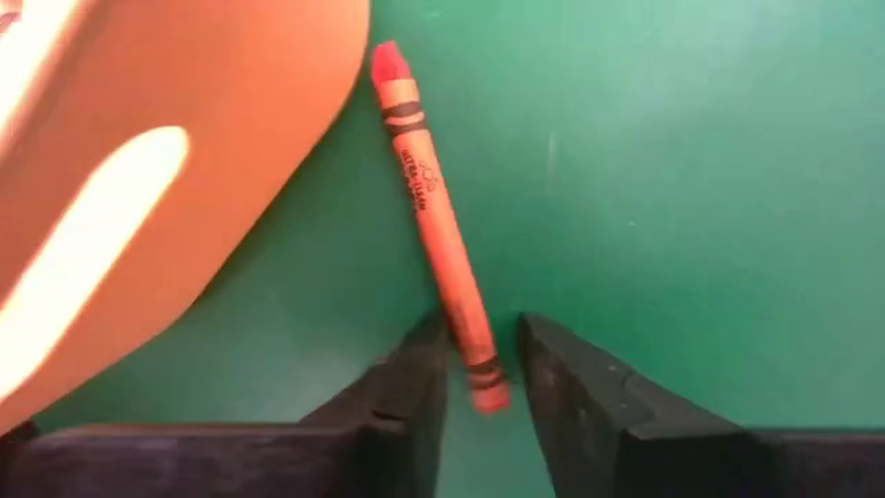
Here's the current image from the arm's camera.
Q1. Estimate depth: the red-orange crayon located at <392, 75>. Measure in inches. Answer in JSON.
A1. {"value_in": 3.7}

